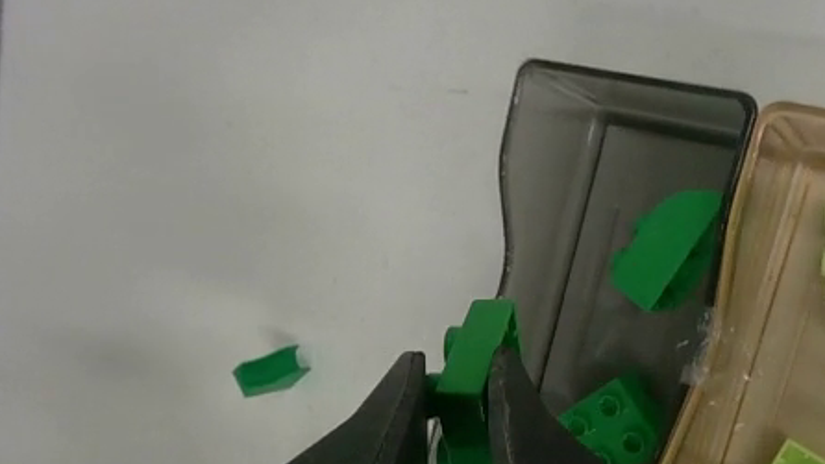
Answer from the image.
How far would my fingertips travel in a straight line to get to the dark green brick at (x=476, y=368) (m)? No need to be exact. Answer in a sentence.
Distance from the claw tips to the dark green brick at (x=476, y=368) is estimated at 0.01 m.
